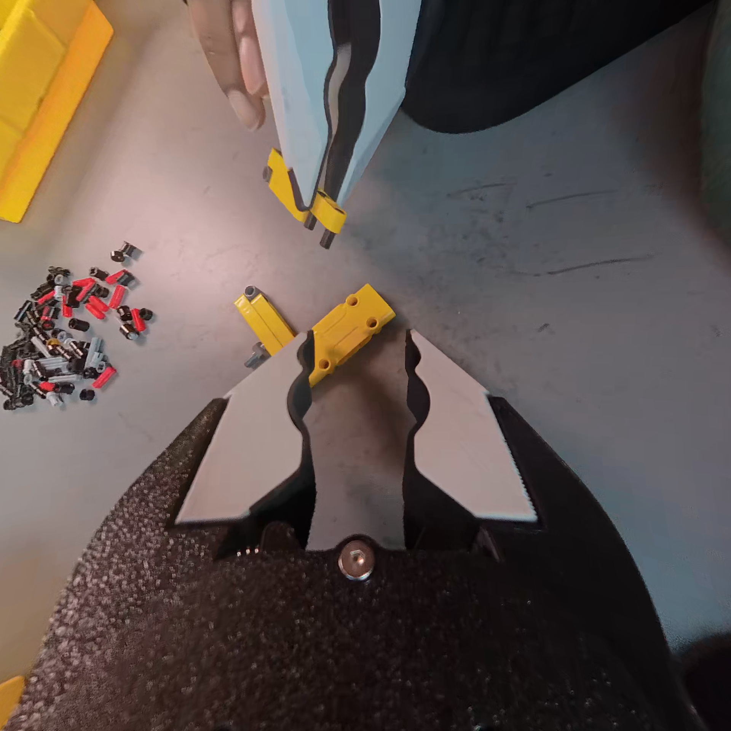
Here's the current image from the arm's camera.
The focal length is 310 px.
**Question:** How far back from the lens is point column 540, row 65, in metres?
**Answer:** roughly 0.149 metres

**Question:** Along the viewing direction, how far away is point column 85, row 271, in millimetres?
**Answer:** roughly 221 millimetres

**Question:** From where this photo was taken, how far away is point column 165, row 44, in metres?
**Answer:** roughly 0.247 metres

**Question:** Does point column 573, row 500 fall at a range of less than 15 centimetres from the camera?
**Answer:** yes

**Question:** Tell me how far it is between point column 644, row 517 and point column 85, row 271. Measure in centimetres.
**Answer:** roughly 35.1 centimetres

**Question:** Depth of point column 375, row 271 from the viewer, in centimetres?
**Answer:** roughly 16.8 centimetres

